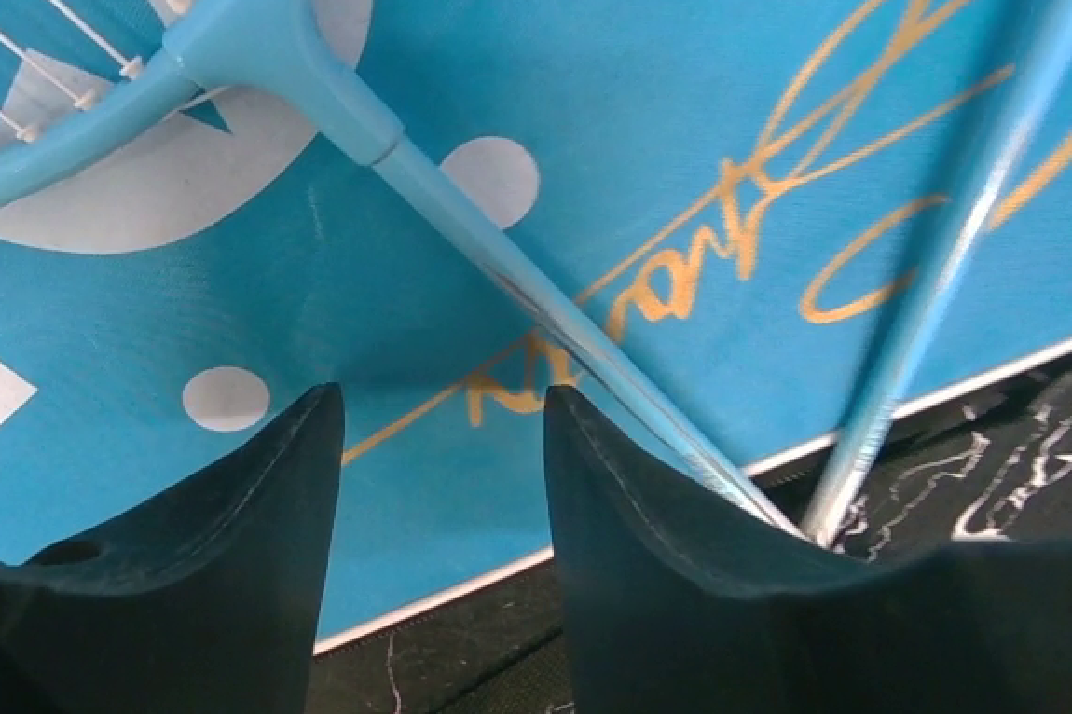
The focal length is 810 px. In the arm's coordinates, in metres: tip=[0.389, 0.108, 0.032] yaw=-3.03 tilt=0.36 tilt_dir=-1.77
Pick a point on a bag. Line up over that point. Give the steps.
Bag: pixel (666, 28)
Where the gripper would land: (438, 386)
Offset right in the picture ≈ 0.036 m
Offset up in the picture ≈ 0.066 m
Picture right, in the arm's axes = (cos(yaw), sin(yaw)) = (cos(-3.03), sin(-3.03)) = (-0.994, -0.111)
Picture up, in the arm's axes = (-sin(yaw), cos(yaw)) = (0.111, -0.994)
Move = offset right × picture right + offset up × picture up = 0.036 × (-0.994, -0.111) + 0.066 × (0.111, -0.994) = (-0.028, -0.070) m
Goal = tip + move = (0.389, 0.108) + (-0.028, -0.070) = (0.361, 0.038) m
Distance to move = √((-0.028)² + (-0.070)²) = 0.075 m
Lined up to begin with (within 0.02 m)? 0.075 ≥ 0.02, so no
